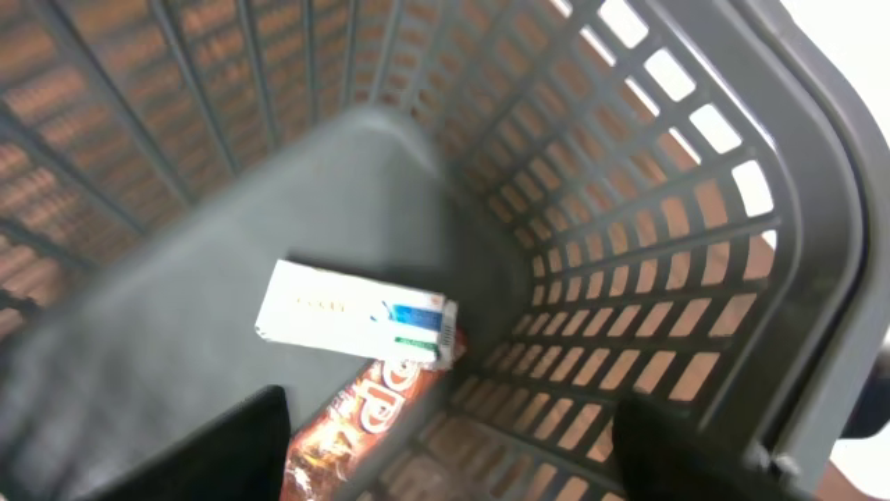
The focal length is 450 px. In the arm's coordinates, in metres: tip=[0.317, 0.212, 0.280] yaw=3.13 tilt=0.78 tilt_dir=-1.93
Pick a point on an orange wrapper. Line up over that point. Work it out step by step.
Orange wrapper: at (331, 444)
Spot straight below the gripper: (334, 385)
Offset right in the image ≈ -0.001 m
Offset up in the image ≈ -0.039 m
Image right, in the arm's axes = (cos(yaw), sin(yaw)) = (cos(3.13), sin(3.13)) = (-1.000, 0.012)
Image up, in the arm's axes = (-sin(yaw), cos(yaw)) = (-0.012, -1.000)
Move = offset right · image right + offset up · image up = -0.001 · (-1.000, 0.012) + (-0.039) · (-0.012, -1.000) = (0.001, 0.039) m
Goal = tip + move = (0.317, 0.212) + (0.001, 0.039) = (0.318, 0.251) m
Distance to move = √(0.001² + 0.039²) = 0.039 m
Lined up before moving (within 0.02 m)? 0.039 ≥ 0.02, so no
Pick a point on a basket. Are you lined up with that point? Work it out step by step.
Basket: at (591, 164)
Spot straight below the gripper: (334, 385)
Offset right in the image ≈ 0.141 m
Offset up in the image ≈ 0.139 m
Image right, in the arm's axes = (cos(yaw), sin(yaw)) = (cos(3.13), sin(3.13)) = (-1.000, 0.012)
Image up, in the arm's axes = (-sin(yaw), cos(yaw)) = (-0.012, -1.000)
Move = offset right · image right + offset up · image up = 0.141 · (-1.000, 0.012) + 0.139 · (-0.012, -1.000) = (-0.143, -0.137) m
Goal = tip + move = (0.317, 0.212) + (-0.143, -0.137) = (0.174, 0.075) m
Distance to move = √((-0.143)² + (-0.137)²) = 0.198 m
Lined up (within 0.02 m)? 0.198 ≥ 0.02, so no
